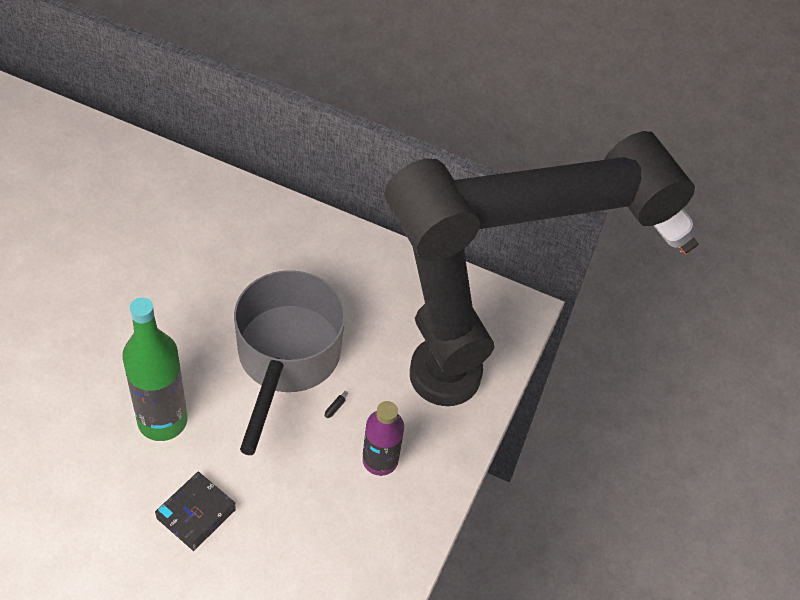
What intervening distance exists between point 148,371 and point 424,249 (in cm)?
43.4

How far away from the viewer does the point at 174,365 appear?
1564mm

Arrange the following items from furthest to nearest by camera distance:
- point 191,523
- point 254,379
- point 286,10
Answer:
point 286,10 > point 254,379 > point 191,523

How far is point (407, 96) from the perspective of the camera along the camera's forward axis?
334.5cm

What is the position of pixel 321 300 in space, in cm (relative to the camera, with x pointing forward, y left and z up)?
(181.5, 12.6, -0.1)

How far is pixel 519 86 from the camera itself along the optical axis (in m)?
3.41

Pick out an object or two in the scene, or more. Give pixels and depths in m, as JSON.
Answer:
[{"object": "bottle", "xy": [154, 376], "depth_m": 1.547}, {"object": "pot", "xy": [286, 332], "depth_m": 1.822}]

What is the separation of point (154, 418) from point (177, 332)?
0.21 metres

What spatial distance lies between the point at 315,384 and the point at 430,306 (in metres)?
0.29

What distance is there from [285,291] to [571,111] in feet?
5.84

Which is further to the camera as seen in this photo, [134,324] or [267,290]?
[267,290]

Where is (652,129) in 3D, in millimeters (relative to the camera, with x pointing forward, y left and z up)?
(3348, -750, 507)

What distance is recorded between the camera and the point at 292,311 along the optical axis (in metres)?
1.85

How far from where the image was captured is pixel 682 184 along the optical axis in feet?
4.86

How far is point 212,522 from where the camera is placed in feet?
5.25

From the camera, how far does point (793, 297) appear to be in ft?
9.93

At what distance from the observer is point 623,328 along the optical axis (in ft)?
9.59

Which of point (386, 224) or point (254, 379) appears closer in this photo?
point (254, 379)
